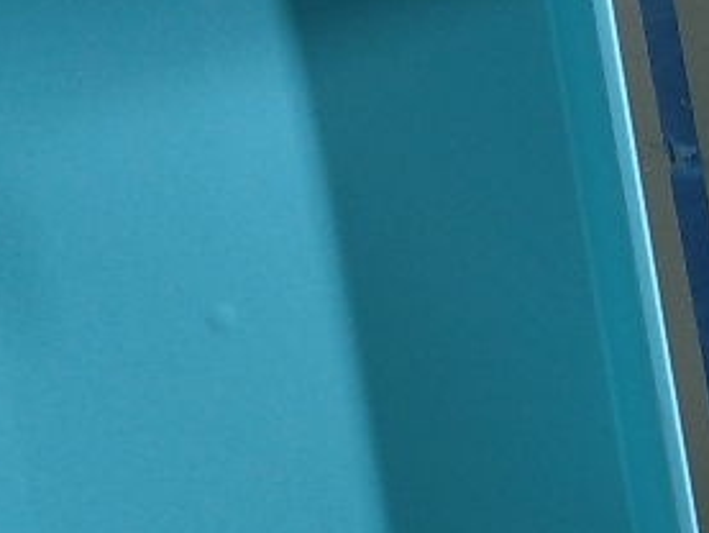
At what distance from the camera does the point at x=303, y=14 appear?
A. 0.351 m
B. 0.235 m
A
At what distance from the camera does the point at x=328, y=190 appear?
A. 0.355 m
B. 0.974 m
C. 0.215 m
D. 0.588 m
A
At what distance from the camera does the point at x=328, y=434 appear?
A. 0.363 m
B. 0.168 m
A
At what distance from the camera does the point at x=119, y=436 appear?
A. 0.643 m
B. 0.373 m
B
